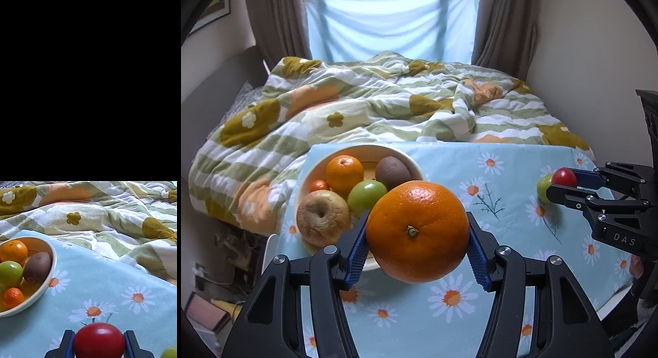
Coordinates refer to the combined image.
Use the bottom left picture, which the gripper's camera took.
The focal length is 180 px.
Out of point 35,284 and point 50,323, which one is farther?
point 35,284

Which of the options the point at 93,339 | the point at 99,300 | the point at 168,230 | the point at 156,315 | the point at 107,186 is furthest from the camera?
the point at 107,186

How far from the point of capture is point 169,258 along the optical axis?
1.619 feet

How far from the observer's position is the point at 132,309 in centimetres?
26.6

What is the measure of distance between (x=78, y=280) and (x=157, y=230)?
45.4 centimetres

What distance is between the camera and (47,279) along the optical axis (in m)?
0.280

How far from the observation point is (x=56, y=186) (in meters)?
0.864

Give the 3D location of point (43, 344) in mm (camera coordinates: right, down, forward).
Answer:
(-68, 109, 242)

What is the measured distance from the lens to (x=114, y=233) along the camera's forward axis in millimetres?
704

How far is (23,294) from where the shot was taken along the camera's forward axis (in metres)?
0.302

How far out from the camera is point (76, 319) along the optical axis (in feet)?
0.875

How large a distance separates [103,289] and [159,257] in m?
0.276

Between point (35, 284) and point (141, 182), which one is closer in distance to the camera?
point (35, 284)

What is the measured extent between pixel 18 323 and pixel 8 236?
63.0 centimetres

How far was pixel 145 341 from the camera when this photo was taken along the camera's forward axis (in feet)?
0.747

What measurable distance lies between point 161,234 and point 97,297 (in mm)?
460

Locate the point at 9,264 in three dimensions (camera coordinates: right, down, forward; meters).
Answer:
(-0.137, -0.011, 0.290)

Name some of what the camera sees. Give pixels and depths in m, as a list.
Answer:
- red tomato (99, 346): 0.099 m
- flowered quilt (126, 215): 0.719 m
- bowl (42, 290): 0.270 m
